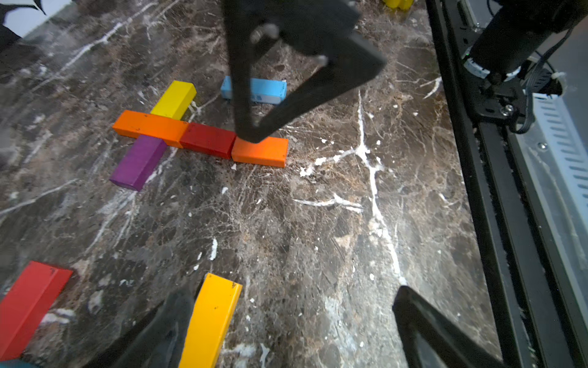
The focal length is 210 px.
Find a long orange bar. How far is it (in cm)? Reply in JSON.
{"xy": [133, 124], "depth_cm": 24.9}
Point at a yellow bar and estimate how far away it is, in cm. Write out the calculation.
Position in the image: (172, 105)
Opposite edges: (164, 93), (186, 109)
Size in the image = sqrt((186 - 164)**2 + (109 - 93)**2) = 27 px
True size ~ 3.5 cm
Distance = focal length * true size / size in the image = 210 * 3.5 / 27 = 27.2 cm
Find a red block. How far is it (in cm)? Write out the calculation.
Position in the image: (207, 139)
Opposite edges: (183, 134), (232, 145)
Size in the image = sqrt((232 - 183)**2 + (145 - 134)**2) = 50 px
True size ~ 6.1 cm
Distance = focal length * true size / size in the image = 210 * 6.1 / 50 = 25.6 cm
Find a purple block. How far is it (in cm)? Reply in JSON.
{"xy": [135, 167], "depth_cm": 22.1}
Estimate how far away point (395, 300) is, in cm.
9.5
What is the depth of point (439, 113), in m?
0.27
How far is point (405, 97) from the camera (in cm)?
28.7
